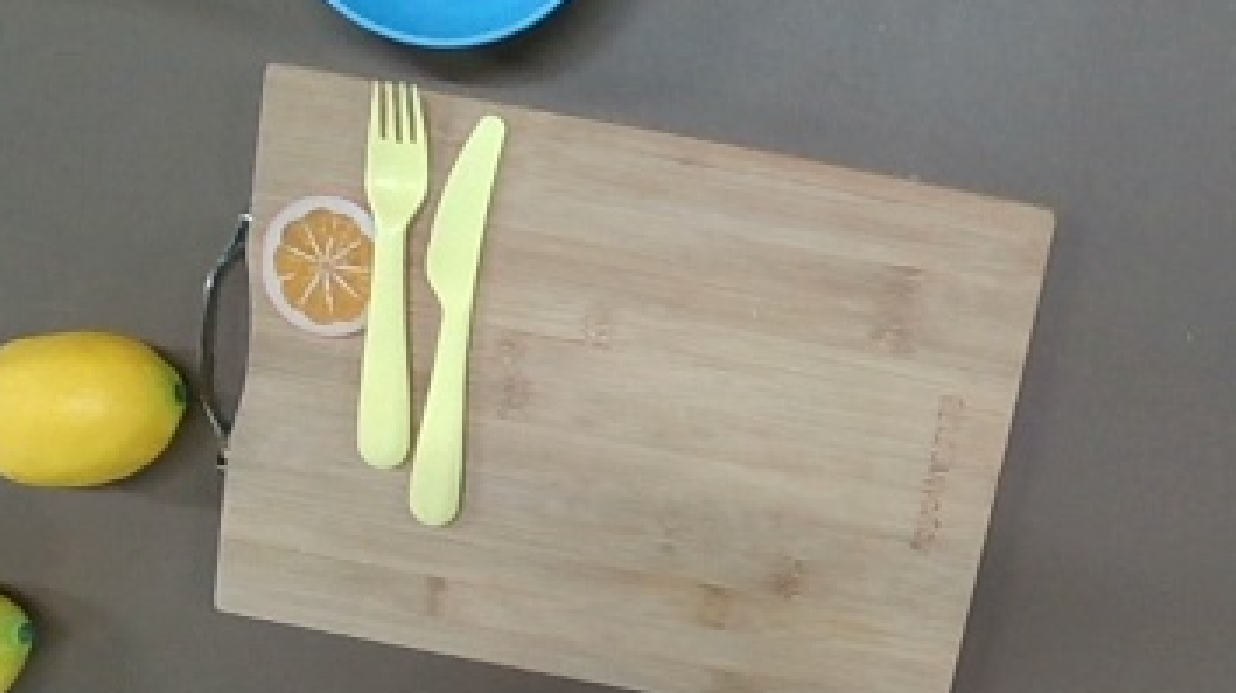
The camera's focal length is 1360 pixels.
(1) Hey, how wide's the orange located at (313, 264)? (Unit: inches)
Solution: 1.9 inches.
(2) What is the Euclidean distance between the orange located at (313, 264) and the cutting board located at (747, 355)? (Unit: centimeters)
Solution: 18.5 centimeters.
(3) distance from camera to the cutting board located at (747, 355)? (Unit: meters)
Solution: 0.572 meters.
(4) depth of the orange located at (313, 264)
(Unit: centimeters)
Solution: 56.4 centimeters.
